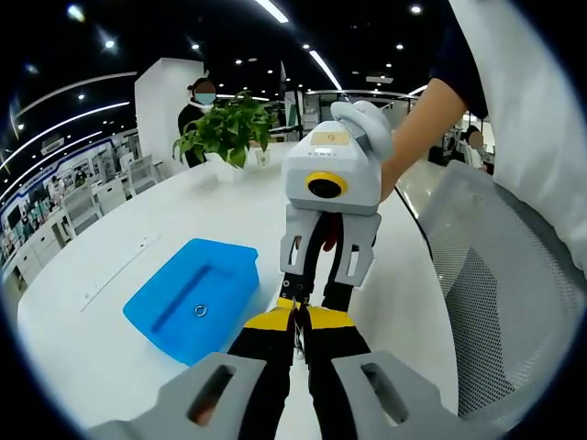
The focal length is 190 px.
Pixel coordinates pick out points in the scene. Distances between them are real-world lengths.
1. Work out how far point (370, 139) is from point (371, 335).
~19.0 cm
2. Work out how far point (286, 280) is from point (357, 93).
~610.5 cm
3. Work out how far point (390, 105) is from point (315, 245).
~614.1 cm
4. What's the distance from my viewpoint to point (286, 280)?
The depth is 15.6 cm.
